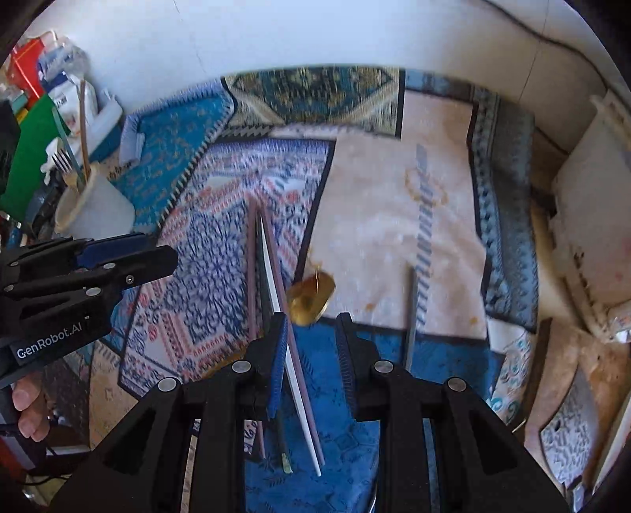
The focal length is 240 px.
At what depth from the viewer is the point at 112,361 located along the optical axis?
0.20 metres

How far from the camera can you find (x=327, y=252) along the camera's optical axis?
208 mm

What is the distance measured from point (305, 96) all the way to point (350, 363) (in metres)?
0.32

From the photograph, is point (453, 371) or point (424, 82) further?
point (424, 82)

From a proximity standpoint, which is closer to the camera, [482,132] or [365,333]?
[365,333]

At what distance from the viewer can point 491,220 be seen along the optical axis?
200mm

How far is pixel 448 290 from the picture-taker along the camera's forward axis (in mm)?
180

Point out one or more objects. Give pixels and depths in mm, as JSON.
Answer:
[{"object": "chopsticks", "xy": [272, 284], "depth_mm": 200}, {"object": "gold spoon", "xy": [312, 296], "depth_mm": 185}]

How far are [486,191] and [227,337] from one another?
0.31m

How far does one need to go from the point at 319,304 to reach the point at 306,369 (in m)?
0.05

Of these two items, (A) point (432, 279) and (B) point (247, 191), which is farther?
(B) point (247, 191)

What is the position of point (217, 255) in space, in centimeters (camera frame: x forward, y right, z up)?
(22.4, -8.8, 0.5)

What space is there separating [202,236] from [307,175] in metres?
0.13

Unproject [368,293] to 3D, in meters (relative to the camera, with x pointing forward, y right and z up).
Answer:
(0.192, 0.049, -0.026)

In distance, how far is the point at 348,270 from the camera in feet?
0.66

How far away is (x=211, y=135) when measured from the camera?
0.30m

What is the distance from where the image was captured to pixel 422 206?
0.690ft

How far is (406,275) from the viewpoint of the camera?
19.2 centimetres
